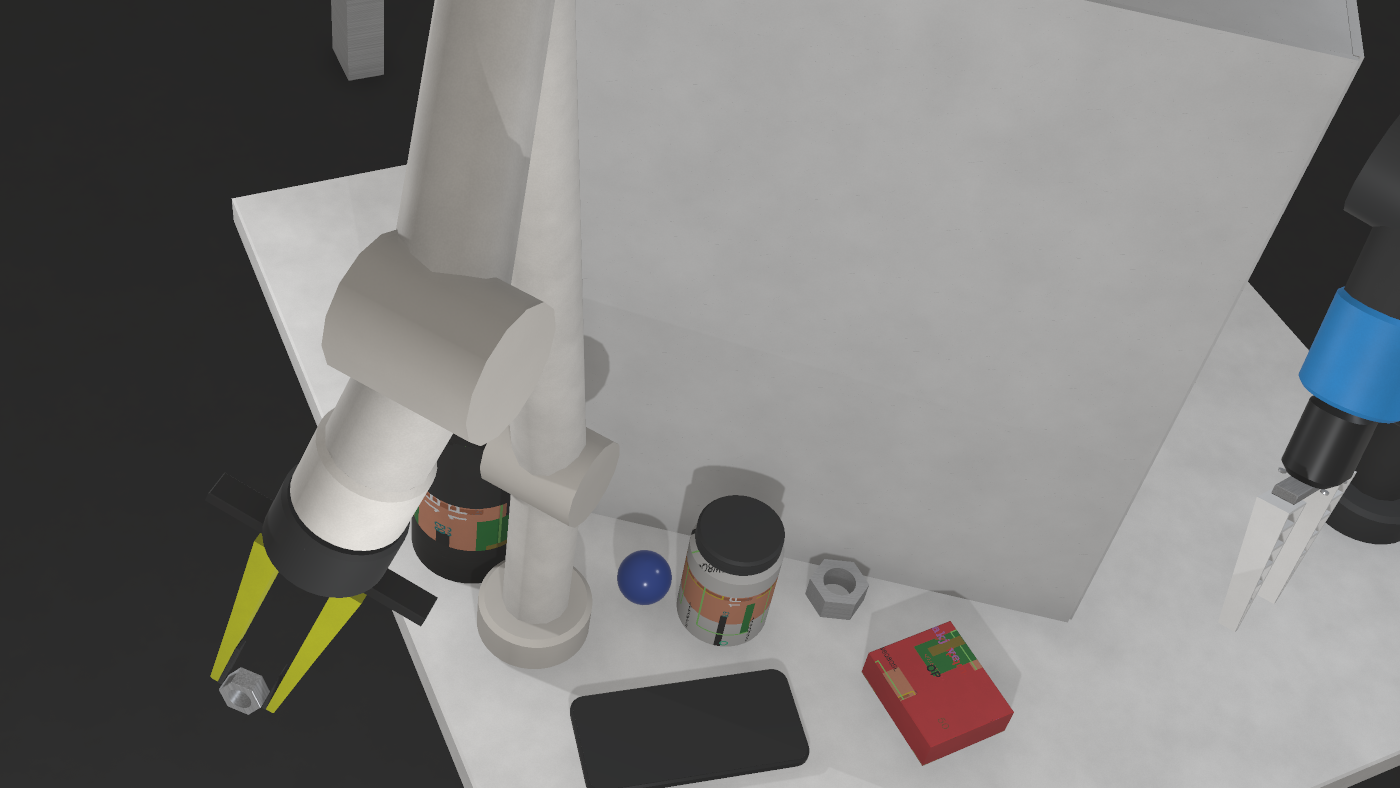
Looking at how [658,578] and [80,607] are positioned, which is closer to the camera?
[658,578]

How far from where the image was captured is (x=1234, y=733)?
1242 mm

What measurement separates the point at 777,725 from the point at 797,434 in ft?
0.66

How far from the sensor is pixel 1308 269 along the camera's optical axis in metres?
2.75

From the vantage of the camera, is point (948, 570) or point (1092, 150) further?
point (948, 570)

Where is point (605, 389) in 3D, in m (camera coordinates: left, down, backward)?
(0.066, -0.003, -1.193)

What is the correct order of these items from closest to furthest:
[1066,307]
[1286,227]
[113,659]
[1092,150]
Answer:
[1092,150], [1066,307], [113,659], [1286,227]

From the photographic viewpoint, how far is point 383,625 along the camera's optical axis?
2079mm

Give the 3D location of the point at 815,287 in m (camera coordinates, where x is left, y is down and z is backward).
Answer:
(-0.073, -0.068, -1.087)

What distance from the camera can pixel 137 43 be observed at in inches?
107.79

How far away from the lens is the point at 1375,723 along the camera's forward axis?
4.148 ft

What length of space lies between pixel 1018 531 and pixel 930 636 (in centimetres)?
9.8

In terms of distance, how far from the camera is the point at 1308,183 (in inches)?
114.21

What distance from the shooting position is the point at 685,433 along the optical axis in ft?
3.98

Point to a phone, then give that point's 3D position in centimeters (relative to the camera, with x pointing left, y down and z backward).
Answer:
(689, 731), at (0.7, 23.2, -117.4)

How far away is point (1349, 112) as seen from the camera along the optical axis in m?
3.05

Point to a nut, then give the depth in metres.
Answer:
(244,691), 0.820 metres

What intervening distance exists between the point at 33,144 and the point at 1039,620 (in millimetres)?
1860

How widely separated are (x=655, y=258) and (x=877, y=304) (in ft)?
0.47
